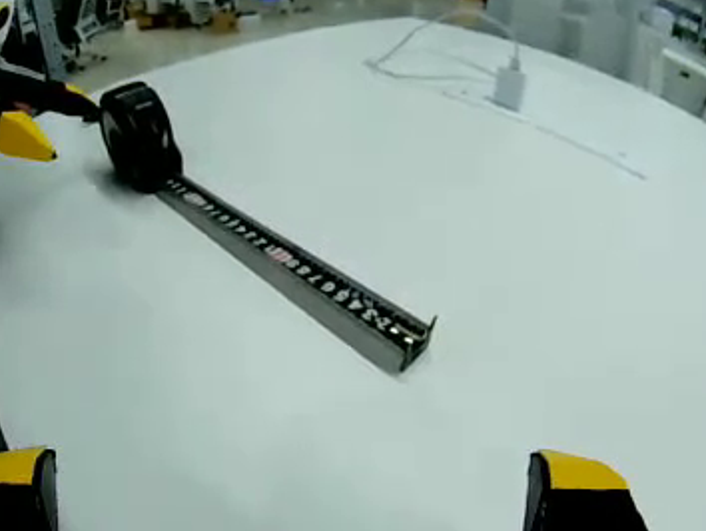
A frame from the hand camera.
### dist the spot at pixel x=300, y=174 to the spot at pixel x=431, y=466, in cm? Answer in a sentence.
In the real scene, the spot at pixel x=300, y=174 and the spot at pixel x=431, y=466 are separated by 24.0 centimeters, point to point.

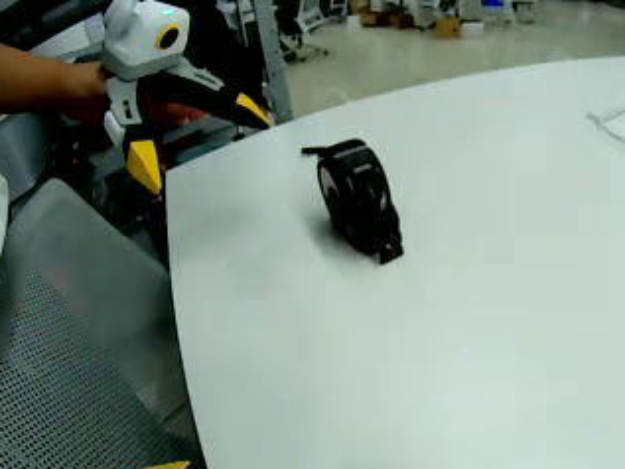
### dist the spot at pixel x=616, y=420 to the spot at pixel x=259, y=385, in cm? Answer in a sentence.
In the real scene, the spot at pixel x=616, y=420 and the spot at pixel x=259, y=385 are separated by 23.5 centimeters, point to point.

